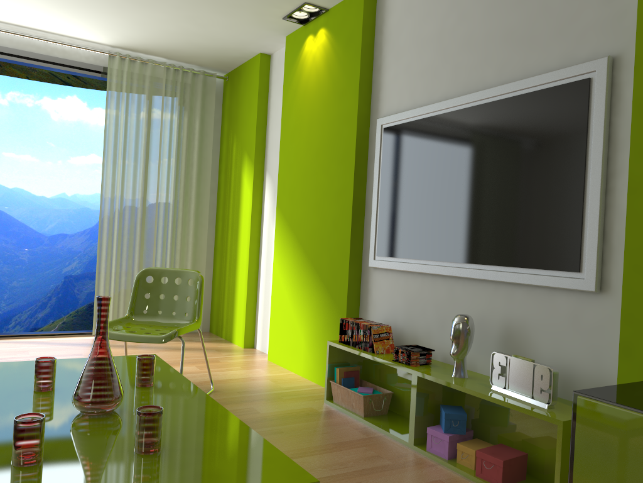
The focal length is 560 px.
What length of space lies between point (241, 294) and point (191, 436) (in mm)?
3328

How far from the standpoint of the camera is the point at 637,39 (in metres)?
2.04

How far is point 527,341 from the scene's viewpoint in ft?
8.21

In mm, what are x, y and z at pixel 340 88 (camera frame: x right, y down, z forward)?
(130, -1037, 3776)

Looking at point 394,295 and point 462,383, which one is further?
point 394,295

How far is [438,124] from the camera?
3.03 meters

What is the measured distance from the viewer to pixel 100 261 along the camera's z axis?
16.6ft

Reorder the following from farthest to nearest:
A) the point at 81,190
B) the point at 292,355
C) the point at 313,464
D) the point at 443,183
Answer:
1. the point at 81,190
2. the point at 292,355
3. the point at 443,183
4. the point at 313,464

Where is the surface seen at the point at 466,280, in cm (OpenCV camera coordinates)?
(74, 20, 284)

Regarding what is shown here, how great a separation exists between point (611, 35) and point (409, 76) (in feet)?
4.14

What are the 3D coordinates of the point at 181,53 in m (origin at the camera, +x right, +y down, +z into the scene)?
(-1.29, -1.72, 5.11)

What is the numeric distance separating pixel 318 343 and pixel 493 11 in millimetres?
2321

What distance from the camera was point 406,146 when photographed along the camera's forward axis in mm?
3254

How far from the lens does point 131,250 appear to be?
17.0ft

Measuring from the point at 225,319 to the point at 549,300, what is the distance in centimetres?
353

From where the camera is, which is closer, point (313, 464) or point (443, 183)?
point (313, 464)

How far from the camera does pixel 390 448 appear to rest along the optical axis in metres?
2.69

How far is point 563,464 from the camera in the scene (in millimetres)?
2025

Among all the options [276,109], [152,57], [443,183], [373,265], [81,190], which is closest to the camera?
[443,183]

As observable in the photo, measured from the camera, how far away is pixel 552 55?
2.47 meters

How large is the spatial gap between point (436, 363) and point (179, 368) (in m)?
2.02

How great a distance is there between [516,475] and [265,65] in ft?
12.9

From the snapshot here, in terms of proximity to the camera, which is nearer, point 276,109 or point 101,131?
point 276,109
